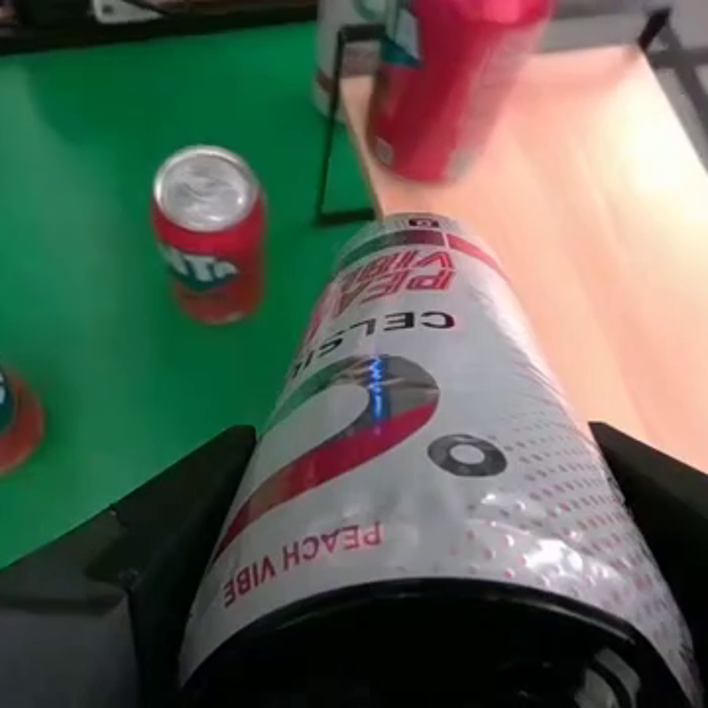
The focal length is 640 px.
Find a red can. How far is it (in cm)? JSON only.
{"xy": [205, 189], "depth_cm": 34.7}
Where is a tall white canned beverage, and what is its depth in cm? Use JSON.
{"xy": [433, 577], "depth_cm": 5.6}
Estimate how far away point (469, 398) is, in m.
0.081
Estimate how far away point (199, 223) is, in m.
0.340
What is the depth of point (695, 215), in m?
0.357
